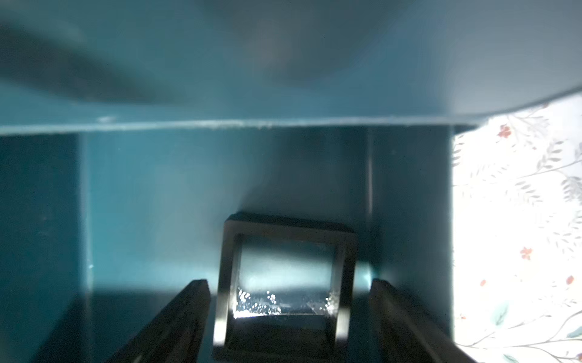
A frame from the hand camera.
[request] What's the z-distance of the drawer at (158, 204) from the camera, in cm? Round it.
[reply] 12 cm.
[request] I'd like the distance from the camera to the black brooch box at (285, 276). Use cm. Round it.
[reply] 12 cm.
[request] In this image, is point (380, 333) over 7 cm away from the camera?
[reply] Yes.
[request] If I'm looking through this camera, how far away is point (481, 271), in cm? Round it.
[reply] 20 cm.
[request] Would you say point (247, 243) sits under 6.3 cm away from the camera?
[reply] No.
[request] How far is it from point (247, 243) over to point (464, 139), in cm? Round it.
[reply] 23 cm.
